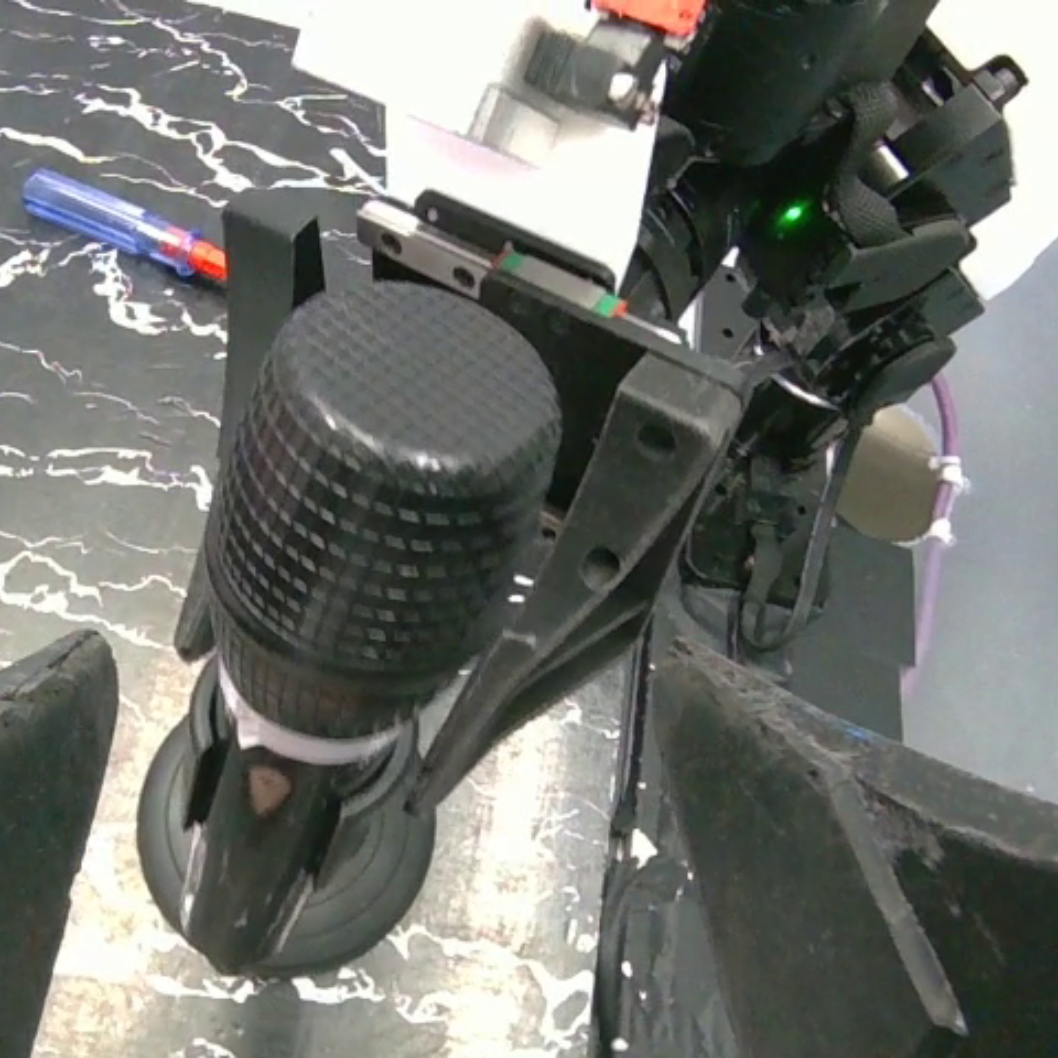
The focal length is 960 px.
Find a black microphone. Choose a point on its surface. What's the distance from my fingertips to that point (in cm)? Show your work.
Where the fingertips would meet: at (381, 652), depth ≈ 14.9 cm
Black microphone: at (384, 474), depth ≈ 11.0 cm
Ahead = object depth - fingertip depth = 11.0 - 14.9 = -3.9 cm
Right of the fingertips ≈ 0.1 cm
Down from the fingertips ≈ -2.5 cm
Total distance = sqrt(ahead^2 + right^2 + down^2) = sqrt((-3.9)^2 + 0.1^2 + (-2.5)^2) = 4.6 cm
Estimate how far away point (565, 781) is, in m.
0.392
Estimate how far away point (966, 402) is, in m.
0.520
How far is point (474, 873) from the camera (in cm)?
37.0
